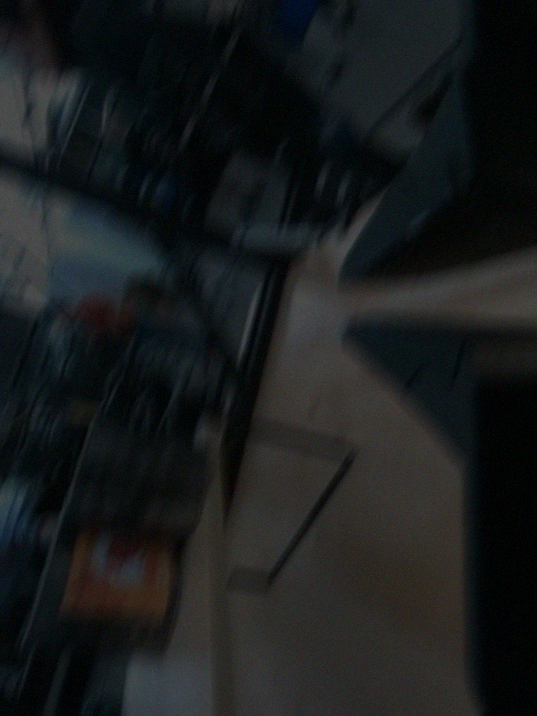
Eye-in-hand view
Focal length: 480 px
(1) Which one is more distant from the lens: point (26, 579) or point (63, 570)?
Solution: point (26, 579)
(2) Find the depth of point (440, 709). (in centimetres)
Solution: 28.4cm
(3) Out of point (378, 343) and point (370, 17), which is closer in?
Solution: point (378, 343)
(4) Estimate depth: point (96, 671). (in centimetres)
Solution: 102.7cm
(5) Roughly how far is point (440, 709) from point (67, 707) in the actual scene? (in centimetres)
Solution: 97.9cm
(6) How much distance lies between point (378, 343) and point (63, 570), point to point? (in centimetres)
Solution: 30.0cm
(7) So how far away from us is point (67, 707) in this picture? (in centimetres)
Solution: 96.6cm
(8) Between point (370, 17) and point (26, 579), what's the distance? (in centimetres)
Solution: 429.4cm
